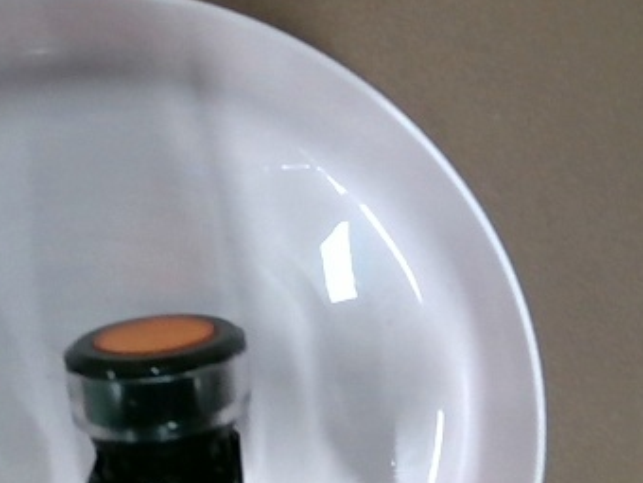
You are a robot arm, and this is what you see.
* **3D distance between the point at (488, 80) and the pale round plate near (426, 271):** 4.3 cm
* **the point at (229, 406) z-depth:** 13.3 cm
* **the point at (201, 232) camera range:** 15.3 cm
* **the pale round plate near (426, 271) camera range:** 15.6 cm
* **depth to the point at (74, 273):** 15.1 cm
* **the point at (488, 80) depth value:** 16.0 cm
* **viewer distance to the point at (203, 143):** 14.9 cm
